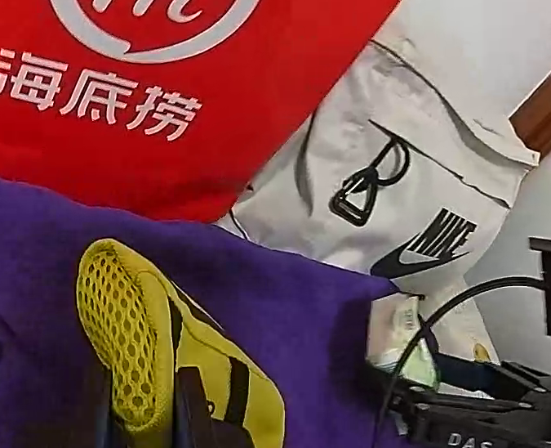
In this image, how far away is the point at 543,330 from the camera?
0.651 meters

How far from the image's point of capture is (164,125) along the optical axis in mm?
233

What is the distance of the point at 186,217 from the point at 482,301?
58.8 cm

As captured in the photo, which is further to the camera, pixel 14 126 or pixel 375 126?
pixel 375 126

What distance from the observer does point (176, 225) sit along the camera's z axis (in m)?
0.271

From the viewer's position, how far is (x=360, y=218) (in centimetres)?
33.5

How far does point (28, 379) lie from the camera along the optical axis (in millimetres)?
192

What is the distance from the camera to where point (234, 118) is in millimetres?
246

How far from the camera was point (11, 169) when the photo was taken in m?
0.221

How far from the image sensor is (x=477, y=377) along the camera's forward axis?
30.7 cm

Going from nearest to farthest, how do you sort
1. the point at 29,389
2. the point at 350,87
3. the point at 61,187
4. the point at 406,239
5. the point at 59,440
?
the point at 59,440 < the point at 29,389 < the point at 61,187 < the point at 350,87 < the point at 406,239

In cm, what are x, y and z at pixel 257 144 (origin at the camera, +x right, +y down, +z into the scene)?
(-0.9, -4.2, 26.7)

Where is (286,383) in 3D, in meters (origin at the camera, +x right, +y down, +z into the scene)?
(0.009, 0.096, 0.297)

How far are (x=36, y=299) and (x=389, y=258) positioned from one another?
0.257 m

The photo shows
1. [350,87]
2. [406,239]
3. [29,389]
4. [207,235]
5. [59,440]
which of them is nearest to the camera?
[59,440]

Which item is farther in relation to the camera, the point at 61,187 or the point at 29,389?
the point at 61,187

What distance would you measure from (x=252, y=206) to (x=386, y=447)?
192mm

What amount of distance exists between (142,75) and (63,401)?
0.149 metres

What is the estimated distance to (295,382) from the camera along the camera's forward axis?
0.990 feet

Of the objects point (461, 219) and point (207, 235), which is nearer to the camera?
point (207, 235)

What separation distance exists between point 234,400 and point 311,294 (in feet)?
0.590

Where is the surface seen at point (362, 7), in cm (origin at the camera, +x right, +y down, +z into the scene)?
(4.5, -9.9, 21.7)

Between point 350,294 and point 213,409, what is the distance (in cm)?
21.7
